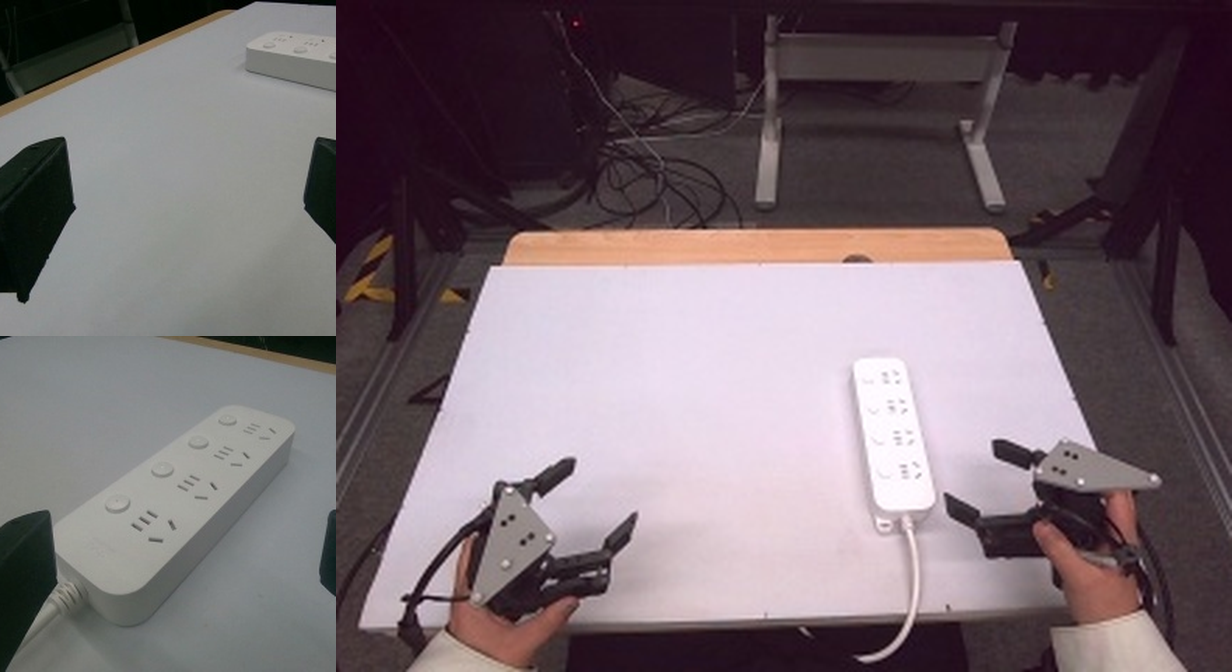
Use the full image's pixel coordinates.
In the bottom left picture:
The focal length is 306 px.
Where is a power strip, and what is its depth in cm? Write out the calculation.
Location: (181, 500)
Edges: (103, 490), (191, 570)
Span in pixels = sqrt((191 - 103)^2 + (570 - 490)^2) = 119 px
True span ≈ 7.3 cm
Depth = focal length * true span / span in pixels = 306 * 7.3 / 119 = 18.8 cm
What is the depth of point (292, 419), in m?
0.315
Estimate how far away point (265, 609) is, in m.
0.165
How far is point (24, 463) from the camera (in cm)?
27.4
